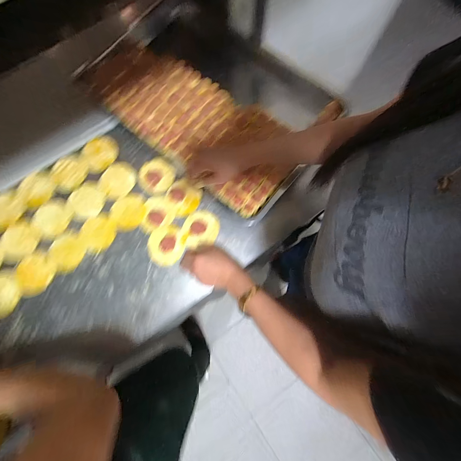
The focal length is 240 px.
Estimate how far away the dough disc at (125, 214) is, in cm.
55.6
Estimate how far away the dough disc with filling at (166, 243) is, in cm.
53.3
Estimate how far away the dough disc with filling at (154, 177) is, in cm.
56.4
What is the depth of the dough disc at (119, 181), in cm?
56.5
